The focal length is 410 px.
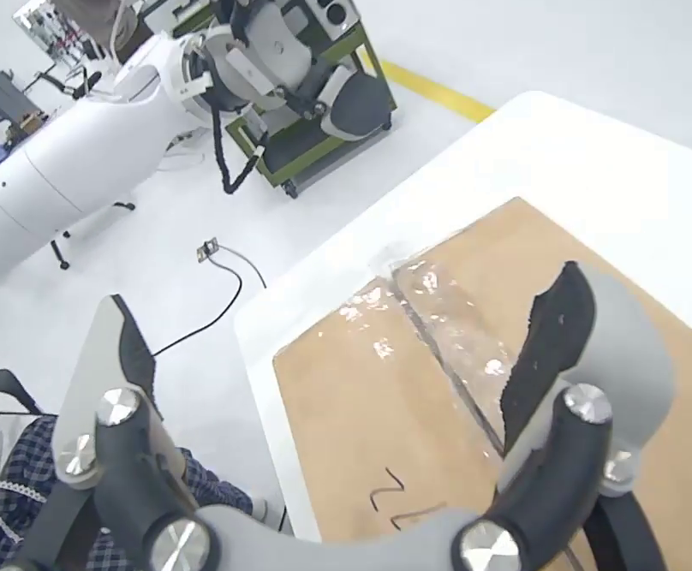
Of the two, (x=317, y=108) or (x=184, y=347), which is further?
(x=184, y=347)

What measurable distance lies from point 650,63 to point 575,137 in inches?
52.37

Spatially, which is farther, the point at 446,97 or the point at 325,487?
the point at 446,97

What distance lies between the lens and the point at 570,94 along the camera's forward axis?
1.490m

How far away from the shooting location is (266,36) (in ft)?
0.955

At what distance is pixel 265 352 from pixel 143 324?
1520mm

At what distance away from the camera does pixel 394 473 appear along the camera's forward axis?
0.825 feet

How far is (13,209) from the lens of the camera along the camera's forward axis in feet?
1.109

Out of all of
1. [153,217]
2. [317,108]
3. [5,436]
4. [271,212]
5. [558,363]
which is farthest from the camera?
[153,217]

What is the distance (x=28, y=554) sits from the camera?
0.229 ft

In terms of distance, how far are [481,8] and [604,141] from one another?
2.186m

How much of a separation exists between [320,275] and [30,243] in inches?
13.76

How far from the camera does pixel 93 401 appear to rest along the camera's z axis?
85 mm

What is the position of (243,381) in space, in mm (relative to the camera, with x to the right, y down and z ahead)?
(-366, 332, 1419)

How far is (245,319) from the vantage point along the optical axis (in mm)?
643

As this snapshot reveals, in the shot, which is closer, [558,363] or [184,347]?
[558,363]

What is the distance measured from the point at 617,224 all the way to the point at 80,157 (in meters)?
0.531

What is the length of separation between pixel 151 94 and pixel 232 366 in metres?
1.232

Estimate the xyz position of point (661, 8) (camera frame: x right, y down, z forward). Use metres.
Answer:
(1.282, -1.127, 1.519)

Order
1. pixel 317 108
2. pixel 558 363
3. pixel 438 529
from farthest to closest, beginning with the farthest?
pixel 317 108, pixel 558 363, pixel 438 529

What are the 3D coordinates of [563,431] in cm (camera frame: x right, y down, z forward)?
(3.7, 2.5, 7.0)

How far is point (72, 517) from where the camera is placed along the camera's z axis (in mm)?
74

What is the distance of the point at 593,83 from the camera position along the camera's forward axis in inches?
57.93
